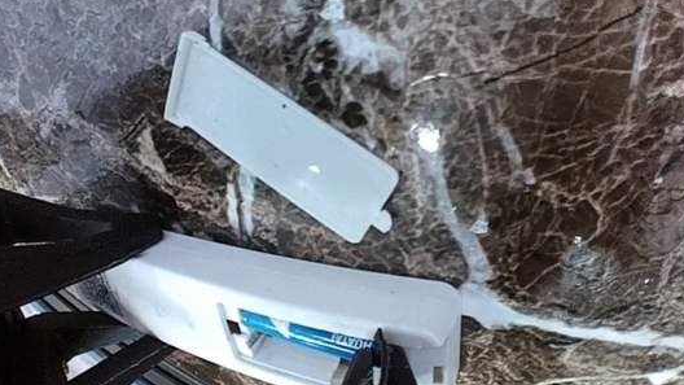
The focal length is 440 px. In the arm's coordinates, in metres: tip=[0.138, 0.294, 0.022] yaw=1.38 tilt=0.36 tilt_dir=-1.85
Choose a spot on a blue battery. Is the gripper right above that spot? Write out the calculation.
Blue battery: pixel (338, 345)
Going straight down, the gripper lands at: (404, 309)
Offset right in the image ~ -0.010 m
Offset up in the image ~ 0.001 m
Image right, in the arm's axes = (cos(yaw), sin(yaw)) = (cos(1.38), sin(1.38)) = (0.190, 0.982)
Image up, in the arm's axes = (-sin(yaw), cos(yaw)) = (-0.982, 0.190)
Move = offset right * image right + offset up * image up = -0.010 * (0.190, 0.982) + 0.001 * (-0.982, 0.190) = (-0.003, -0.010) m
New position = tip + move = (0.138, 0.294) + (-0.003, -0.010) = (0.135, 0.284) m
Distance to move = sqrt((-0.003)**2 + (-0.010)**2) = 0.010 m
Lined up (within 0.02 m)? 0.010 < 0.02, so yes
